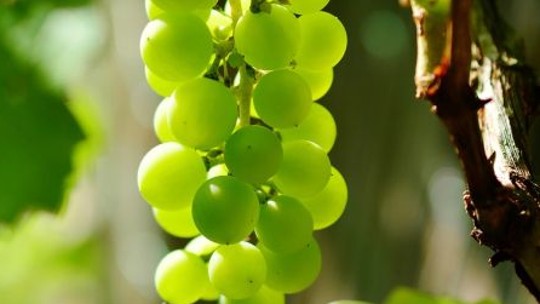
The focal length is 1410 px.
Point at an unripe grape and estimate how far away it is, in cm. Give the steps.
Location: (177, 46)
Opposite edges: (141, 46), (212, 46)
Apparent size = 212 − 141 = 71 px
Actual size ≈ 1.6 cm
Distance = focal length × actual size ÷ apparent size = 1410 × 1.6 ÷ 71 = 31.8 cm
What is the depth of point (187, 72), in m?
0.324
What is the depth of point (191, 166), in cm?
33.5
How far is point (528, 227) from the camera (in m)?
0.303
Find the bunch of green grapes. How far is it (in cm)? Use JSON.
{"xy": [234, 99], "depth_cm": 33.0}
